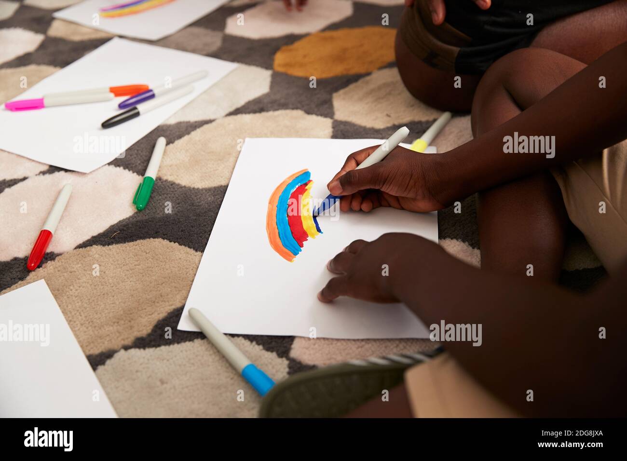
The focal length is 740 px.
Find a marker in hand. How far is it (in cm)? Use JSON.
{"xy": [370, 162], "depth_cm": 79.6}
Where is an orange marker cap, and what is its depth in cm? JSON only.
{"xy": [128, 89], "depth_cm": 100.0}
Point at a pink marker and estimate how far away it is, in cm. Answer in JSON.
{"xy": [58, 100], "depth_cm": 98.9}
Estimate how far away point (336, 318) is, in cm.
73.2
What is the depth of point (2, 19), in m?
1.246
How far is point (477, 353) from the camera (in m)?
0.596
